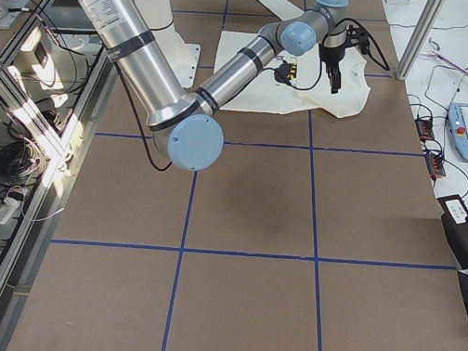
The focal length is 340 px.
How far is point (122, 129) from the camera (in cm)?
128.4
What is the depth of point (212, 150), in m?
0.696
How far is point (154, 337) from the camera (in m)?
0.889
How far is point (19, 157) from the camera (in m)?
2.053
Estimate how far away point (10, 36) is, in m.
1.636
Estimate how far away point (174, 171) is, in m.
1.181
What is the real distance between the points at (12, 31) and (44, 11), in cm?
23.9
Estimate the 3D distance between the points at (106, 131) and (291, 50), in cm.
78.7
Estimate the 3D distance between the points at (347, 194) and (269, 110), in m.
0.439
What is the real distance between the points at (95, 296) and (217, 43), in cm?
113.6
